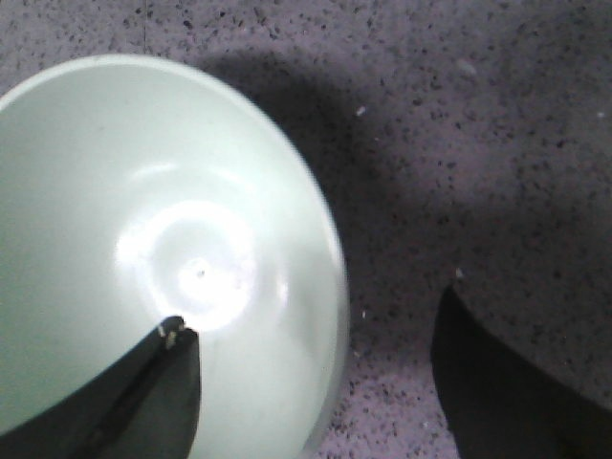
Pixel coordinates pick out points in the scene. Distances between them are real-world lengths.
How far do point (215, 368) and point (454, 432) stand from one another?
0.107 metres

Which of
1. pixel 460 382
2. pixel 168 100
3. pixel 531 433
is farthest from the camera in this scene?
pixel 168 100

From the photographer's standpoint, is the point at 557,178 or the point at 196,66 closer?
the point at 557,178

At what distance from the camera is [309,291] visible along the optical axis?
16.4cm

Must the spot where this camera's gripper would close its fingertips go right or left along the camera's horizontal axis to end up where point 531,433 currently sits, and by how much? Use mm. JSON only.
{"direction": "right", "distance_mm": 30}

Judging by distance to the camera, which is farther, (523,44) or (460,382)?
(523,44)

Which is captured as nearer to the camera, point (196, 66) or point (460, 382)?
point (460, 382)

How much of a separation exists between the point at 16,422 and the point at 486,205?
0.173m

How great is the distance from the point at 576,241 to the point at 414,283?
2.09 inches

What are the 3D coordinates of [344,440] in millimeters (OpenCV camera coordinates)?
(15, 82, 175)

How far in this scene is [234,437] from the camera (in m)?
0.162

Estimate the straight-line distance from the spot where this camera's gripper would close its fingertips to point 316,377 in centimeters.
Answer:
3.5

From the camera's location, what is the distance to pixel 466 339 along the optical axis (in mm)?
94

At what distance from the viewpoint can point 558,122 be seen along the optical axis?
0.508 ft

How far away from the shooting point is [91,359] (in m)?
0.185

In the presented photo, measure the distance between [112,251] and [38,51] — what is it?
92 millimetres

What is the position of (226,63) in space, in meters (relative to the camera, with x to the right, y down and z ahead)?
(-0.030, -0.060, 0.182)

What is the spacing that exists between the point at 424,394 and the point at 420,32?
12.7 cm

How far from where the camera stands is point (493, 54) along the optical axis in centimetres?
15.9

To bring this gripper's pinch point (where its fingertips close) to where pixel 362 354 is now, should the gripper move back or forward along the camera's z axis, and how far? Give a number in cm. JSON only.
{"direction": "forward", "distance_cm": 5.6}

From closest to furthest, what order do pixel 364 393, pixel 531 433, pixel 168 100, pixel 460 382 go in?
pixel 531 433
pixel 460 382
pixel 168 100
pixel 364 393

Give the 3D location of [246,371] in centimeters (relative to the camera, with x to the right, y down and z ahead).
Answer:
(-2.1, 5.7, 17.6)

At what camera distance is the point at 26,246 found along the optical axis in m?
0.172

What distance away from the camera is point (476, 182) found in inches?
6.35

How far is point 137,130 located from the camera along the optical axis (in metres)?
0.163

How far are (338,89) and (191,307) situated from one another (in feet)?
0.332

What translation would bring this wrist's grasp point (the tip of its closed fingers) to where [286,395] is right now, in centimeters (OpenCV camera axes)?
(-0.9, 2.7, 4.0)
